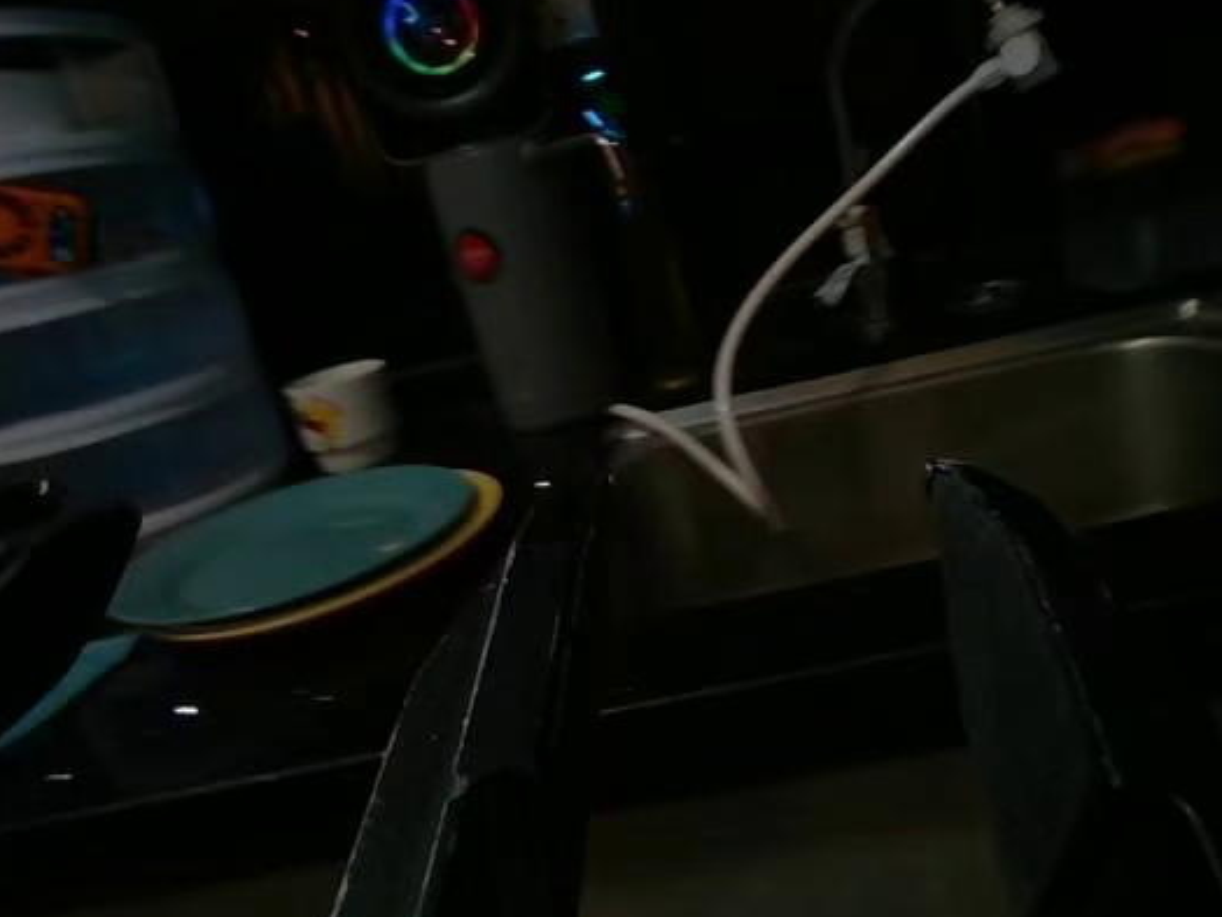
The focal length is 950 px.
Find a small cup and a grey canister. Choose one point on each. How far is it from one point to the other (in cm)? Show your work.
Small cup: at (341, 411), depth ≈ 79.7 cm
Grey canister: at (530, 304), depth ≈ 77.6 cm
Difference in the image plane ≈ 18.6 cm
Depth difference = 79.7 - 77.6 = 2.1 cm
Total distance = √(difference in the image plane² + depth difference²) = √(18.6² + 2.1²) = 18.7 cm
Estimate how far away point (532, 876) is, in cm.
6.5
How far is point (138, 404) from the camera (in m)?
0.743
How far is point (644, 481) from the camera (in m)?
0.769
